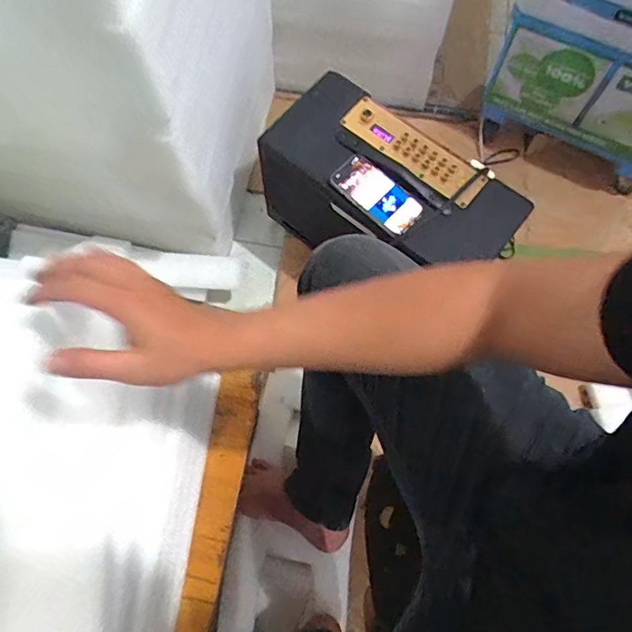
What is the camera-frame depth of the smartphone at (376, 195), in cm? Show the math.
Edge pixels: (341, 166), (413, 225)
True size across the line of sight ≈ 16.6 cm
Apparent size = √((413 - 341)² + (225 - 166)²) = 93 px
Focal length ≈ 490 px
Distance = focal length × true size / apparent size = 490 × 16.6 / 93 = 87.5 cm
